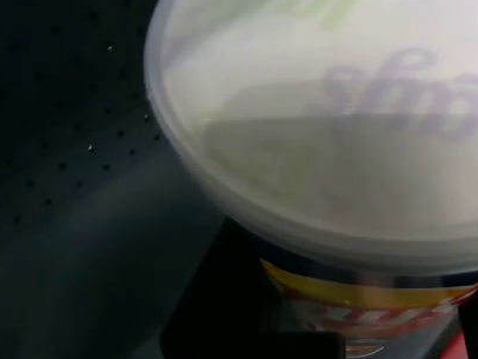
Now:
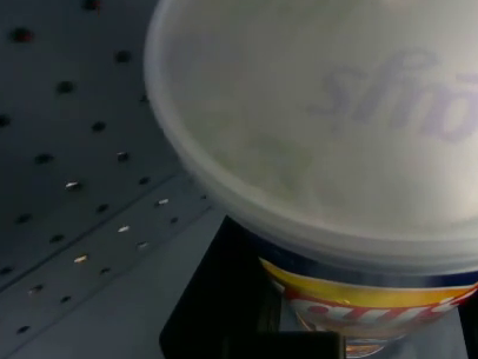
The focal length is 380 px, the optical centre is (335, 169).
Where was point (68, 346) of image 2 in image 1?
[141, 177]
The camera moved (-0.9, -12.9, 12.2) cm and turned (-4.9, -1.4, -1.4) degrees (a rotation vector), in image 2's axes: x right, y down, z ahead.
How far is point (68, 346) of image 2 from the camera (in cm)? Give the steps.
Match in image 1: (141, 177)
Lens distortion: small
Corrected for the turn = (141, 177) rotated by (4.9, 1.4, 1.4) degrees = (152, 140)
Parallax in y = 140 − 346 = -206 px
Pixels from centre = 140 − 169 = -29 px
Depth = (focal length × move down − pixels from centre × move ahead) ÷ parallax = (380 × (-12.9) − (-29) × 12.2) ÷ (-206) = (-4902 − (-353.8)) ÷ (-206) = -4548.2 ÷ (-206) = 22.1 cm
